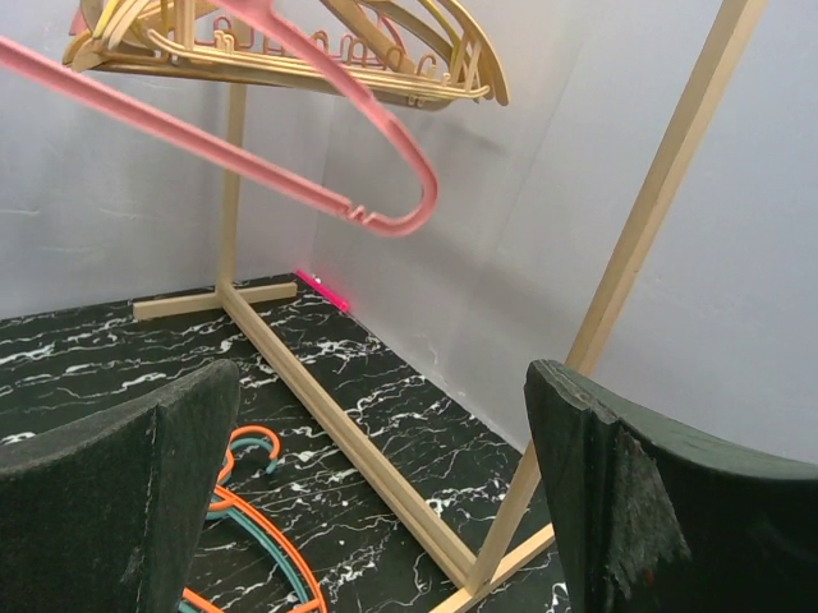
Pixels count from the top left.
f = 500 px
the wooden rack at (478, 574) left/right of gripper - right
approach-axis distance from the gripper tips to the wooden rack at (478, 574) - 2 centimetres
